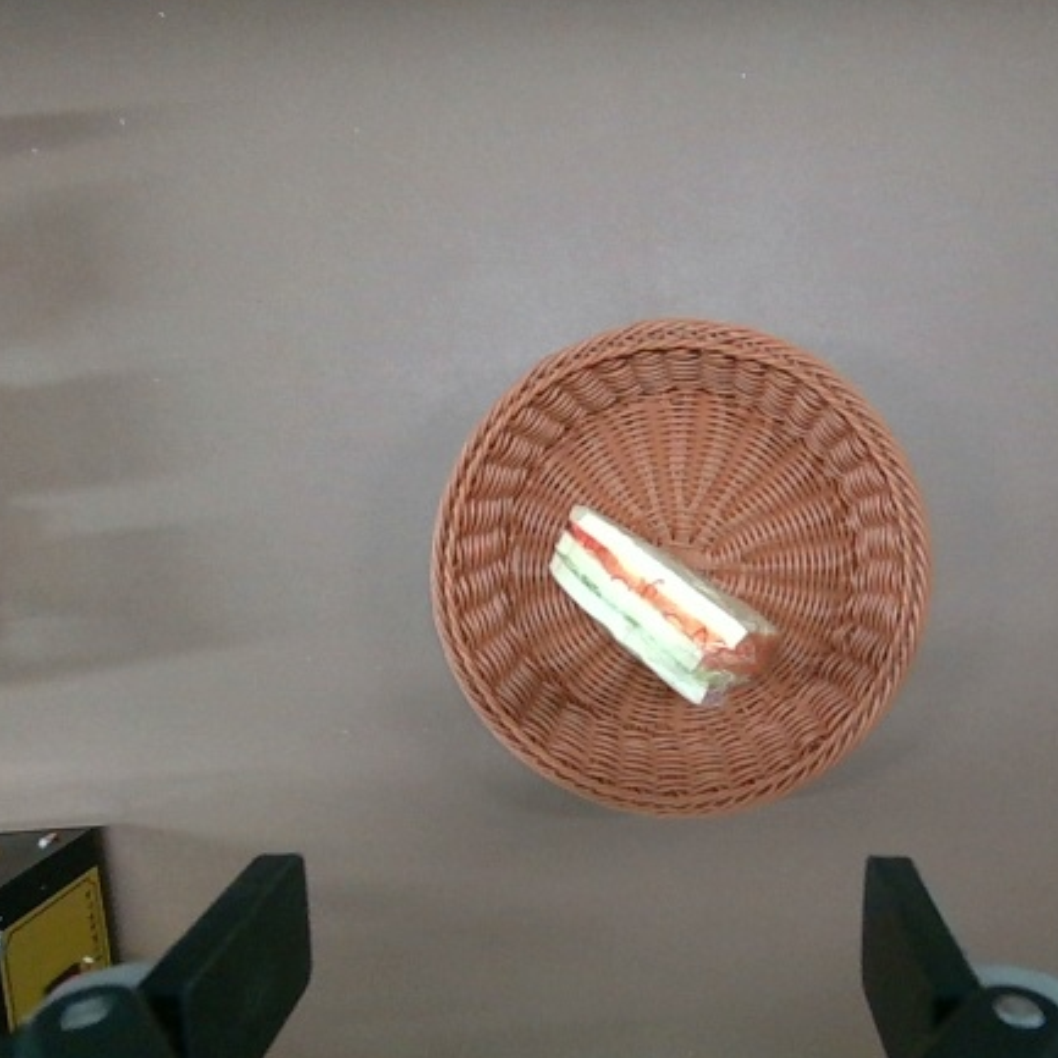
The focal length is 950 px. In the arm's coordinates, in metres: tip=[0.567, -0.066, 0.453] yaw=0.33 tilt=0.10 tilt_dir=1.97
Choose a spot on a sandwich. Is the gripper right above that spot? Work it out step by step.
Sandwich: at (658, 609)
Spot straight below the gripper: (642, 619)
Offset right in the image ≈ 0.008 m
Offset up in the image ≈ 0.006 m
Image right, in the arm's axes = (cos(yaw), sin(yaw)) = (cos(0.33), sin(0.33)) = (0.946, 0.324)
Image up, in the arm's axes = (-sin(yaw), cos(yaw)) = (-0.324, 0.946)
Move = offset right · image right + offset up · image up = 0.008 · (0.946, 0.324) + 0.006 · (-0.324, 0.946) = (0.006, 0.008) m
New position = tip + move = (0.567, -0.066) + (0.006, 0.008) = (0.573, -0.058) m
Length of the move = √(0.006² + 0.008²) = 0.010 m
Lined up (within 0.02 m)? 0.010 < 0.02, so yes
